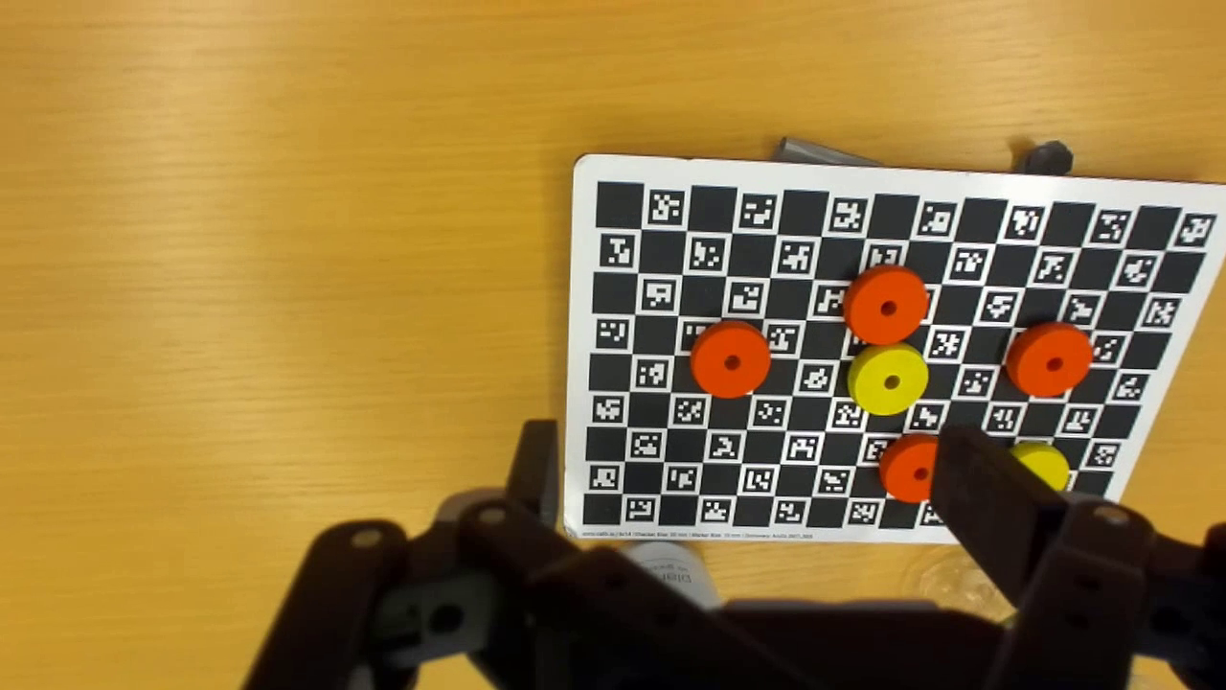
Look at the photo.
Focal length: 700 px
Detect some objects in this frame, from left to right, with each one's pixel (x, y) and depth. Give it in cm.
- checkered calibration board: [664, 250]; 31.0 cm
- red disc: [730, 359]; 33.1 cm
- yellow disc: [884, 380]; 33.9 cm
- red disc: [885, 305]; 32.2 cm
- red disc: [1048, 359]; 33.0 cm

